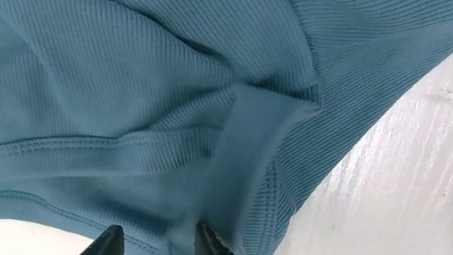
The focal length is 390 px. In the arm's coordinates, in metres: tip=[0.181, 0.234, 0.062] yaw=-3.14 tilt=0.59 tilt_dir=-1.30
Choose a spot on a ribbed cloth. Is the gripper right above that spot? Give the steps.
Ribbed cloth: pixel (152, 85)
Going straight down, the gripper lands at: (174, 197)
Error right in the image ≈ -0.007 m
Error up in the image ≈ 0.053 m
Image right, in the arm's axes = (cos(yaw), sin(yaw)) = (cos(-3.14), sin(-3.14)) = (-1.000, -0.002)
Image up, in the arm's axes = (-sin(yaw), cos(yaw)) = (0.002, -1.000)
Move = error right × image right + error up × image up = -0.007 × (-1.000, -0.002) + 0.053 × (0.002, -1.000) = (0.007, -0.053) m
Goal = tip + move = (0.181, 0.234) + (0.007, -0.053) = (0.188, 0.181) m
Distance to move = √(0.007² + (-0.053)²) = 0.053 m
Lined up (within 0.02 m)? 0.053 ≥ 0.02, so no
